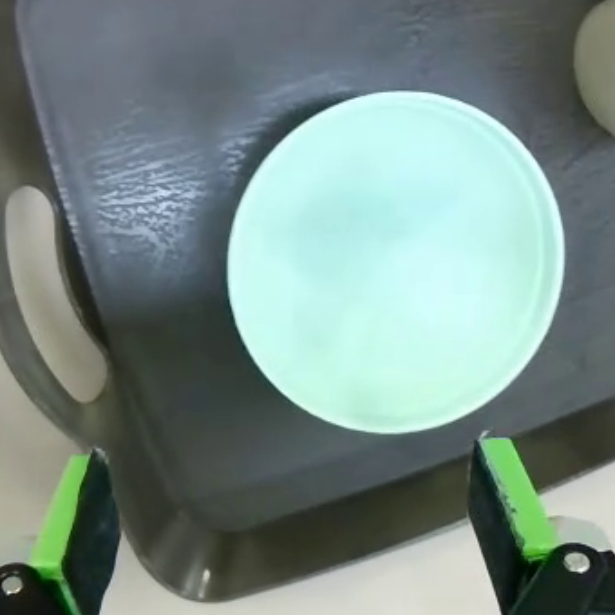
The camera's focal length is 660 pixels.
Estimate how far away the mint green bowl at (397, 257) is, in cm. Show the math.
True size ≈ 11.3 cm
Opposite edges: (395, 93), (395, 435)
Size in pixels = 435 − 93 = 342 px
Distance = focal length × true size ÷ size in pixels = 660 × 11.3 ÷ 342 = 21.8 cm
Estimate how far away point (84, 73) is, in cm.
22.6
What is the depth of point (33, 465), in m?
0.258
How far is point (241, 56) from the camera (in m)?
0.236
